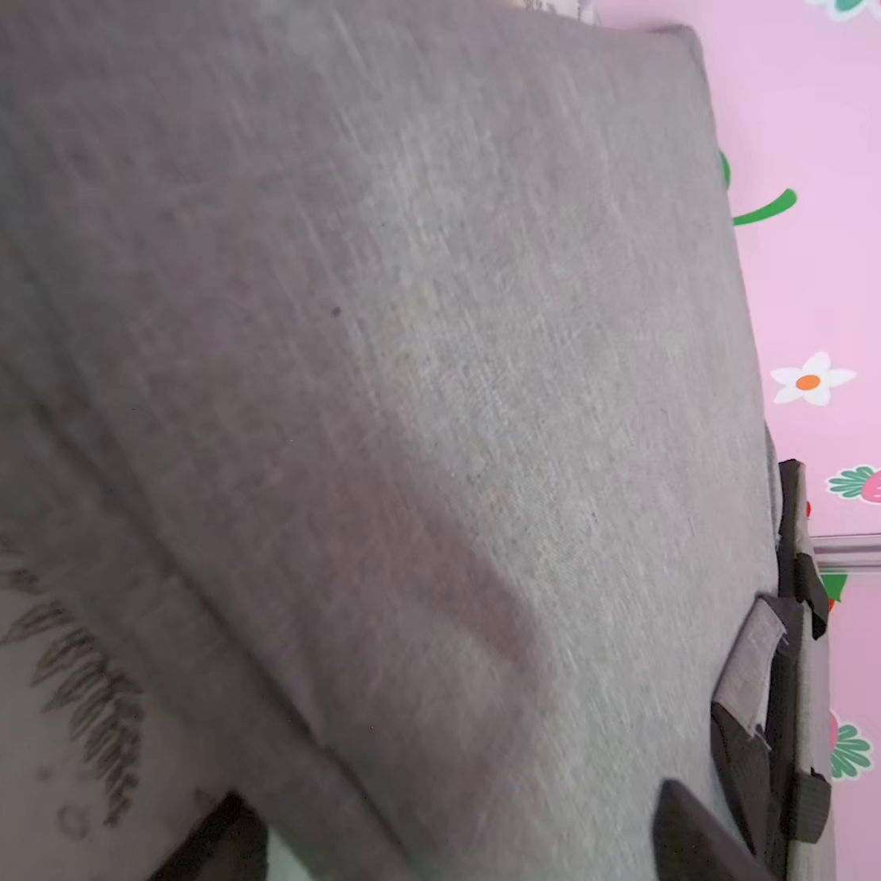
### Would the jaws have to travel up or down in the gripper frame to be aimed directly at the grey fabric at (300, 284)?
Up.

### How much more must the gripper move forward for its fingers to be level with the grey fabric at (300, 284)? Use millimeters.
About 22 millimeters.

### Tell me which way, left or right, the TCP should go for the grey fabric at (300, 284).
Left.

